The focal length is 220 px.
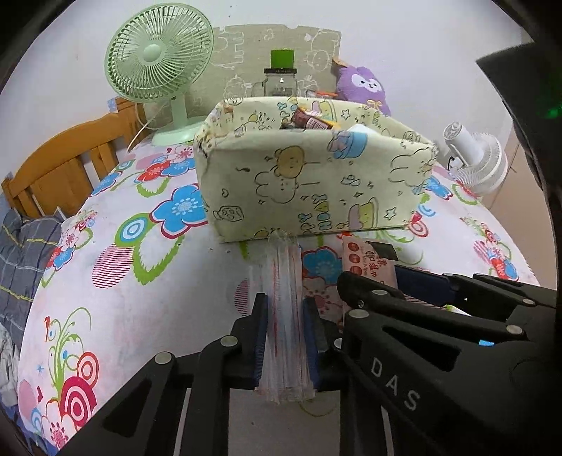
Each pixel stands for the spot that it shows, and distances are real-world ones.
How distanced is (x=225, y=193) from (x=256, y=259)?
62 millimetres

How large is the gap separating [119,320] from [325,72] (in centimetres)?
68.3

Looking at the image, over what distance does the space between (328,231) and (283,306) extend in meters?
0.096

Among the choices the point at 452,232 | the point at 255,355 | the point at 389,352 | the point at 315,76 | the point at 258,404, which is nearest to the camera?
the point at 389,352

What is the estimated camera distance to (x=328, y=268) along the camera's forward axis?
0.563ft

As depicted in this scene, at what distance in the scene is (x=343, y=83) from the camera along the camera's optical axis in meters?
0.427

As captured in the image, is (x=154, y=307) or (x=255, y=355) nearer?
(x=255, y=355)

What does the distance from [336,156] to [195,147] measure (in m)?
0.091

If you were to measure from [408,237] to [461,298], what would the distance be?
11.8cm

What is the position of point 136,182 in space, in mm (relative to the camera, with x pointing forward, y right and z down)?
(276, -234, -100)

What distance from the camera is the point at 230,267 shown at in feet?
0.559

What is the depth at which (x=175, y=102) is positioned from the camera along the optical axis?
0.360 meters

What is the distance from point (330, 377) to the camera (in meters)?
0.061

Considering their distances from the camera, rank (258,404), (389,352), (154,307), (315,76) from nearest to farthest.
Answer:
(389,352) → (258,404) → (154,307) → (315,76)

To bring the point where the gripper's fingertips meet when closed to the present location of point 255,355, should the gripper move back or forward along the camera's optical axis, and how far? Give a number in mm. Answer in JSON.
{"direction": "back", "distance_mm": 59}

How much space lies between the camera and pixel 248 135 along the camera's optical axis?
114mm

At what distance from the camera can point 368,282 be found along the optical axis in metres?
0.108

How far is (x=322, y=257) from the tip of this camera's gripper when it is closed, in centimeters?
6.4

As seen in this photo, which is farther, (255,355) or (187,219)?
(187,219)

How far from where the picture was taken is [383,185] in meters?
0.158

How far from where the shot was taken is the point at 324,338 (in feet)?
0.263

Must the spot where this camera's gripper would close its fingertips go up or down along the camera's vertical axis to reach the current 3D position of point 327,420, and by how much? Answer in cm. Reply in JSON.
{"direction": "down", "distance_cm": 6.8}

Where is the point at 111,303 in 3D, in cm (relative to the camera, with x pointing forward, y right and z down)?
(13.8, -14.8, 5.1)

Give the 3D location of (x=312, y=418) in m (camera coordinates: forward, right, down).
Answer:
(0.095, 0.017, 0.101)

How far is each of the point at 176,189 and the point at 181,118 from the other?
0.278 m

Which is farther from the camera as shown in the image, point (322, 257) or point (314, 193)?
point (322, 257)

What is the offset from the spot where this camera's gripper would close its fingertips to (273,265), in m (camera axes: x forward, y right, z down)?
(0.001, -0.006, -0.023)
